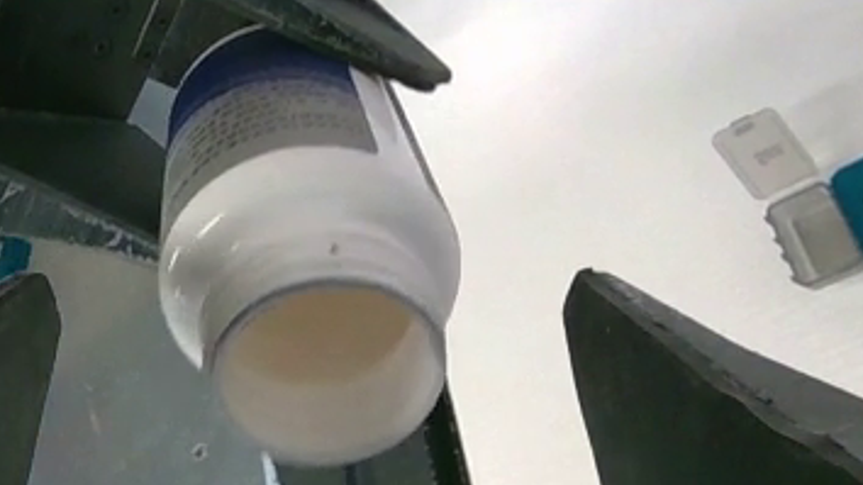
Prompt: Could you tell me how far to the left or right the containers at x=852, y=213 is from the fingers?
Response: 21.4 cm to the right

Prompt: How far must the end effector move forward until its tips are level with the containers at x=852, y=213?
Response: About 14.7 cm

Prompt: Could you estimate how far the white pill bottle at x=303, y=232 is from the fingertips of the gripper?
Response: About 1.4 cm

